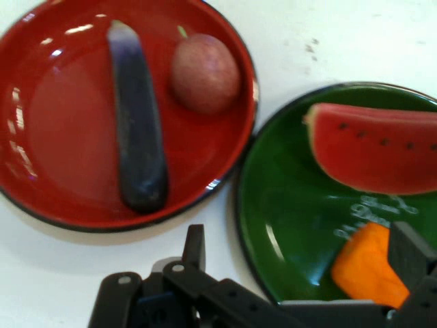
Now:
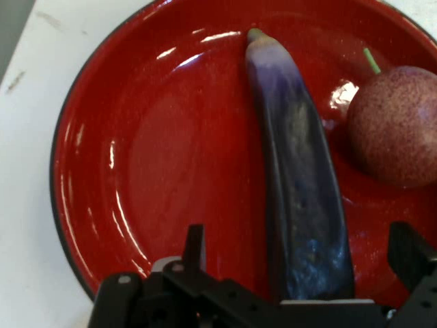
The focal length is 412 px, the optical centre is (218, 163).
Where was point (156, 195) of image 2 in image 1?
[49, 134]
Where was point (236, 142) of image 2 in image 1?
[107, 97]
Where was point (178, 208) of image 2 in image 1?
[64, 142]
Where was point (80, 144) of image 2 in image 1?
out of view
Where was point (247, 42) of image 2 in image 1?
[115, 30]
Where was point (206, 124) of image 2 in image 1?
[86, 86]
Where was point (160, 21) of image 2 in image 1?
[48, 18]
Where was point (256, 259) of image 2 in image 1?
[117, 169]
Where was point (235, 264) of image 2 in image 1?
[103, 173]
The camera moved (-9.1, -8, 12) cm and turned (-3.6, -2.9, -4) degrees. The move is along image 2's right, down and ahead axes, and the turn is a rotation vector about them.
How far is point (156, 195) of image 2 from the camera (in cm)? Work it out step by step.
Same point in image 1: (49, 134)
Lens distortion: small
Without the rotation = (49, 134) rotated by (3.6, 2.9, 4) degrees = (75, 98)
Shift in y = 98 - 195 = -97 px
Pixels from centre = 98 - 163 = -65 px
Depth = (focal length · move down - pixels from centre · move ahead) / shift = (412 · (-8) - (-65) · 12) / (-97) = (-3296 - (-780)) / (-97) = -2516 / (-97) = 25.9 cm
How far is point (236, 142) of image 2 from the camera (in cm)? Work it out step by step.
Same point in image 1: (107, 97)
Lens distortion: small
Without the rotation = (107, 97) rotated by (3.6, 2.9, 4) degrees = (134, 64)
Shift in x = 134 - 236 = -102 px
Pixels from centre = 134 - 218 = -84 px
Depth = (focal length · move right - pixels from centre · move ahead) / shift = (412 · (-9.1) - (-84) · 12) / (-102) = (-3749.2 - (-1008)) / (-102) = -2741.2 / (-102) = 26.9 cm
